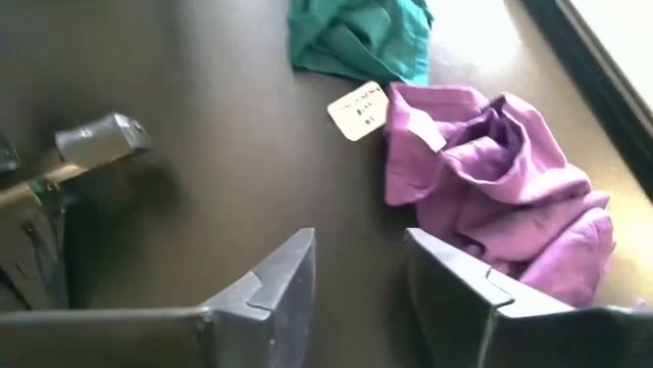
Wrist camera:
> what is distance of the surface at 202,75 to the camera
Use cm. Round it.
The surface at 202,75 sits about 27 centimeters away.
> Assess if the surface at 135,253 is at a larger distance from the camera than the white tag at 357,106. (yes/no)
No
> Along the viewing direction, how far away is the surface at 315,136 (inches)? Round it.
The camera is 10 inches from the surface at 315,136.
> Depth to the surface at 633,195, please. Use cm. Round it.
Roughly 29 centimeters.
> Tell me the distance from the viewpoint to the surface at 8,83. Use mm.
244 millimeters from the camera.
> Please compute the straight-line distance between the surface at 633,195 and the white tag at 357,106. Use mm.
Approximately 254 millimeters.
